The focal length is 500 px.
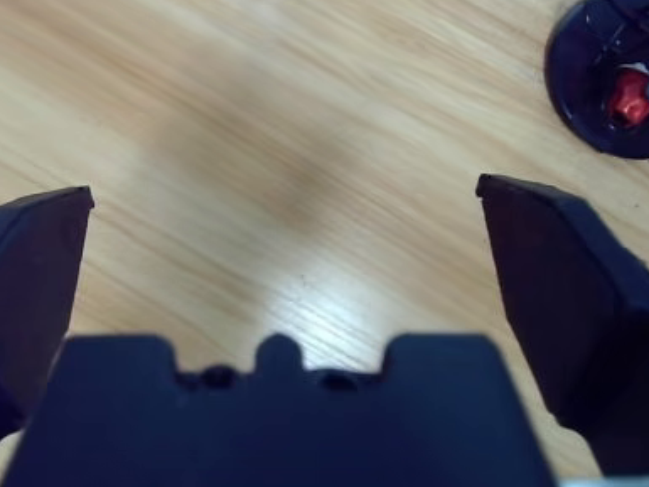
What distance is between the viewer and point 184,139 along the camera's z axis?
293 millimetres

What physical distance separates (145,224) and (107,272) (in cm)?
3.5

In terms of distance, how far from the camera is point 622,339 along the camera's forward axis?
0.082m

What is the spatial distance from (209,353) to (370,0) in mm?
238

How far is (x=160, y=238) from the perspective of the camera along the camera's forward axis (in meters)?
0.289

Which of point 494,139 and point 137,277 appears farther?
point 494,139

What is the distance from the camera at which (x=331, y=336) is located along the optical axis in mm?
301

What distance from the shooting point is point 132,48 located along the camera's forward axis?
11.44 inches

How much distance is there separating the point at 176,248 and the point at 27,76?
0.138 metres

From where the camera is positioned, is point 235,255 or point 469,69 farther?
point 469,69

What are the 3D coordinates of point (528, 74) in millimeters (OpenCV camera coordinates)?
(128, -107, 324)

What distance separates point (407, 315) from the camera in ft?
1.011

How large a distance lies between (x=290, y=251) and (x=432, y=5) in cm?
18.0

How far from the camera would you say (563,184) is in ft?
1.067

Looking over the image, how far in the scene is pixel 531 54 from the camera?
12.80 inches

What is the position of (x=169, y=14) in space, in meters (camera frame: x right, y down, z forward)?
(-0.095, -0.141, 0.294)

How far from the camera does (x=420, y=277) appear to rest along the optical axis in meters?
0.310

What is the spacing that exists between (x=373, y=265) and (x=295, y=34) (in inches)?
5.93

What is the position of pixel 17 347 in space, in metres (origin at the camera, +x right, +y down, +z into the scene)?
(-0.054, 0.019, 0.085)

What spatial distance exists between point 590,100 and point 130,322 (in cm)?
30.9
